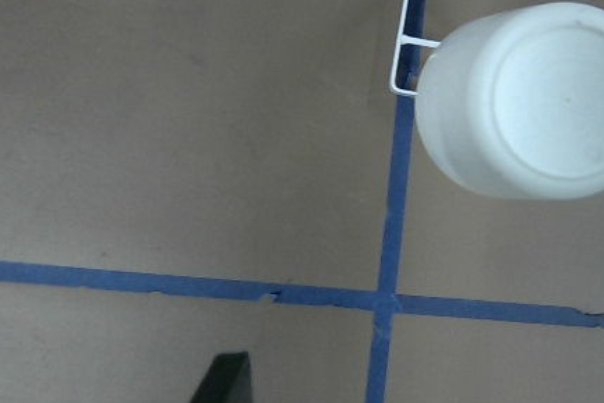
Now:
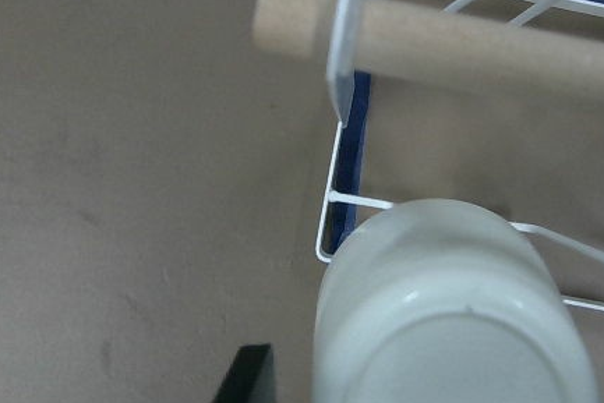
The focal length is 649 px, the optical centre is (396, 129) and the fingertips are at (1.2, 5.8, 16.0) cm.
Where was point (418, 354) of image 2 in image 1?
[542, 54]
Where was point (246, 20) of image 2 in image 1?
out of view
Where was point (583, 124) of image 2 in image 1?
out of view
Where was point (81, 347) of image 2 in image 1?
[195, 168]
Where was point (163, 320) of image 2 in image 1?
[263, 145]
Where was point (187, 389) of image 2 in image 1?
[285, 201]
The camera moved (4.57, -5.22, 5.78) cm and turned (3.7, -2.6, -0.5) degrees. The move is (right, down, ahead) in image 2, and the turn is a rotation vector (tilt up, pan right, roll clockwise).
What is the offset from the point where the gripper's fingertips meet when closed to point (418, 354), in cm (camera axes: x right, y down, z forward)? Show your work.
Same point in image 1: (542, 54)
Lens distortion: small
Without the rotation = (542, 54) rotated by (-3.7, 2.6, 0.5) degrees = (573, 97)
Disparity in y = 97 - 354 = -257 px
Pixels from centre = 97 - 129 = -32 px
Depth = (focal length × move down - pixels from centre × move ahead) / disparity = (649 × (-5.22) - (-32) × 5.78) / (-257) = (-3387.78 - (-184.96)) / (-257) = -3202.82 / (-257) = 12.5 cm
Right of the camera = (x - centre x) × depth / focal length = (418 - 396) × 12.5 / 649 = 0.4 cm
Down from the camera = (y - centre y) × depth / focal length = (354 - 129) × 12.5 / 649 = 4.3 cm
From the fingertips = (right, down, depth) - fingertips = (0.4, 4.3, 12.5) - (1.2, 5.8, 16.0) = (-0.8, -1.5, -3.5) cm
Would the fingertips close on that exact spot? no
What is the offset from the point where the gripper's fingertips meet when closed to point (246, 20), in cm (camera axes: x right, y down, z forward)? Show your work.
Same point in image 1: out of view, so can't triangulate
Depth by eye ≈ 28.5 cm
Right of the camera = (x - centre x) × depth / focal length = (246 - 396) × 28.5 / 649 = -6.6 cm
Down from the camera = (y - centre y) × depth / focal length = (20 - 129) × 28.5 / 649 = -4.8 cm
From the fingertips = (right, down, depth) - fingertips = (-6.6, -4.8, 28.5) - (1.2, 5.8, 16.0) = (-7.8, -10.6, 12.5) cm
Would the fingertips close on that exact spot? no
